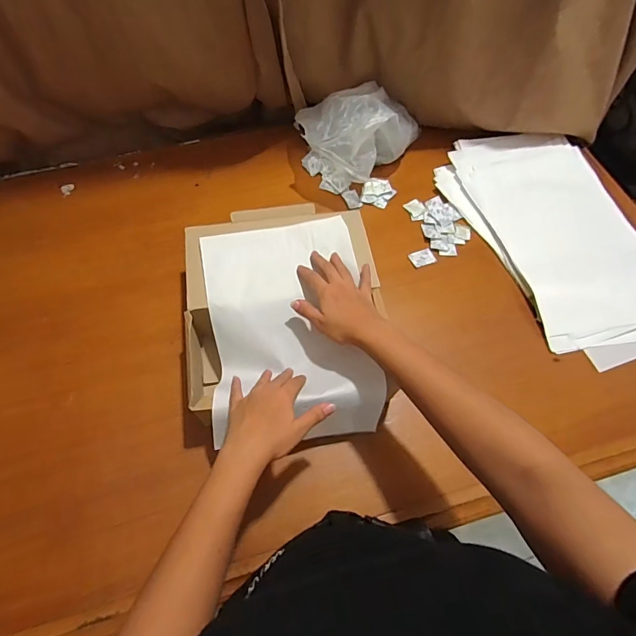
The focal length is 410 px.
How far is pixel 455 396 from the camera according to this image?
0.404 metres

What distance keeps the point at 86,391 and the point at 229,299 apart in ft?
0.854

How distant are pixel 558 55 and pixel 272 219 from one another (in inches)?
21.02

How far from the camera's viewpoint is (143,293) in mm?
681

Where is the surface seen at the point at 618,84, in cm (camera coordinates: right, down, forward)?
(55.7, -43.6, 79.5)

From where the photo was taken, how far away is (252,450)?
40.1cm

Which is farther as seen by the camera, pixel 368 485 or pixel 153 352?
pixel 153 352

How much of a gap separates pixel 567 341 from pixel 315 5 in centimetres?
65.6

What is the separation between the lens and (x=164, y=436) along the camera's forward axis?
574 millimetres

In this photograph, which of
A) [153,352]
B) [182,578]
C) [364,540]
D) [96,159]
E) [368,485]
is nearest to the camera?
[182,578]

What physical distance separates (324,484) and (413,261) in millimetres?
391

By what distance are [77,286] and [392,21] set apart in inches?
26.64

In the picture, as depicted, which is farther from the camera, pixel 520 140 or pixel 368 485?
pixel 520 140

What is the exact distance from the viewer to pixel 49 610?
0.496 metres

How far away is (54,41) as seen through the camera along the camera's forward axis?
0.596 meters

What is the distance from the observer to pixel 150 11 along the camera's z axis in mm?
586

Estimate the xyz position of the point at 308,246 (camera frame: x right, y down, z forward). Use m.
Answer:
(-0.015, -0.106, 0.599)

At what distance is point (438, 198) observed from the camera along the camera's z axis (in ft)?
2.536

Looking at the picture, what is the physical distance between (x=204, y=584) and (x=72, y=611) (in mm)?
288

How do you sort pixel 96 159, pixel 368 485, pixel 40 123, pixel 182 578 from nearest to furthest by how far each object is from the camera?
pixel 182 578 → pixel 368 485 → pixel 40 123 → pixel 96 159

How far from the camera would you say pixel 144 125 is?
2.671 feet

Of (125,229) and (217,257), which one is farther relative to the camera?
(125,229)

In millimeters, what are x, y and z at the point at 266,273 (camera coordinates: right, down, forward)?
(-75, -64, 580)
